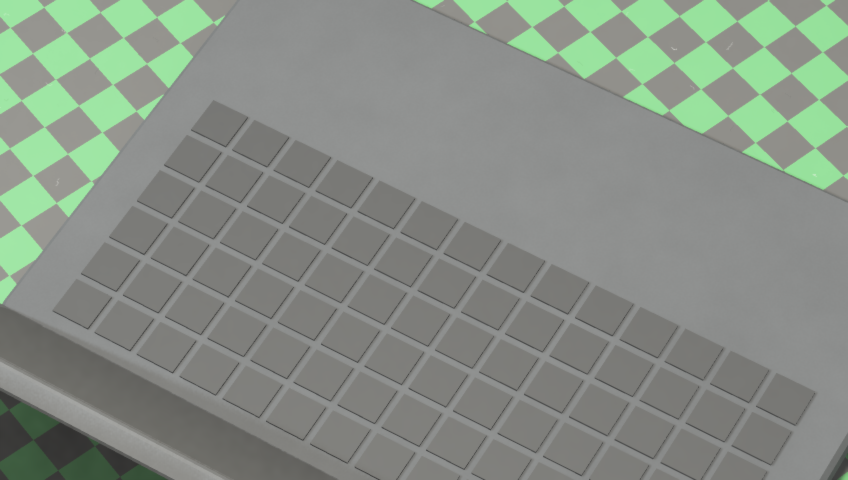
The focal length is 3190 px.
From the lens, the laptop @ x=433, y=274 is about 1.199 m away.
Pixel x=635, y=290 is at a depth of 1.193 m.
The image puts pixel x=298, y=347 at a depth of 1.183 m.
